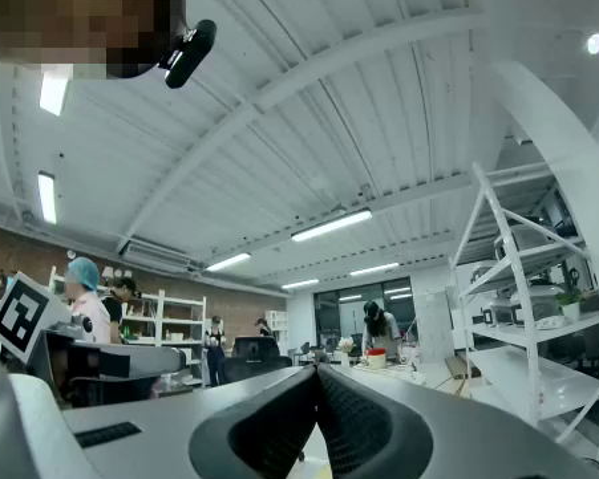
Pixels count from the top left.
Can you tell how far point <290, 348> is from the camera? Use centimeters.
about 505.0cm
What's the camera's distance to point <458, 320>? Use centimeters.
about 381.6cm
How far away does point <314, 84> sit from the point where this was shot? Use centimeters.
about 144.0cm
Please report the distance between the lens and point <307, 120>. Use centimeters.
about 174.6cm
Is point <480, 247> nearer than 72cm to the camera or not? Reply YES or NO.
NO
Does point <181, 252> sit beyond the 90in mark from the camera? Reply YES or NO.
YES
